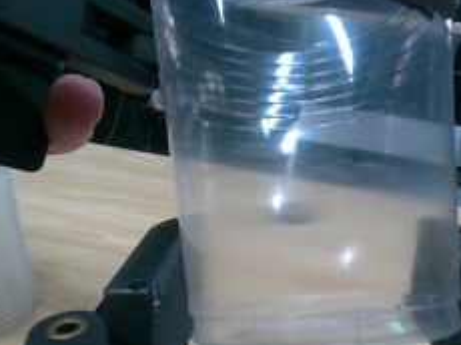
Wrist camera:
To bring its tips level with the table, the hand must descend one hundred thirty-three millimetres.
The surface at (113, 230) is zero millimetres above the table.
